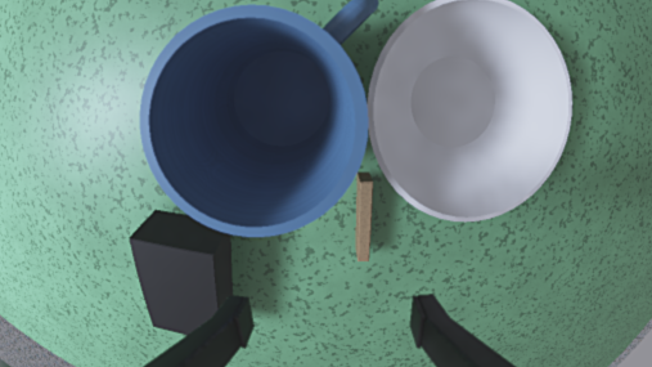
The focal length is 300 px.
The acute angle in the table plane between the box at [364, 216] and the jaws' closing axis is 89 degrees.
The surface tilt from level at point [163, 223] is 90 degrees.
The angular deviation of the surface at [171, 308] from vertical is 90 degrees.
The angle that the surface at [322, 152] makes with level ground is 85 degrees.
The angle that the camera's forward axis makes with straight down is 22 degrees.
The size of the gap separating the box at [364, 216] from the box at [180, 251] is 10.4 centimetres.
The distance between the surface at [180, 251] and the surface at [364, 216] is 13.8 centimetres.
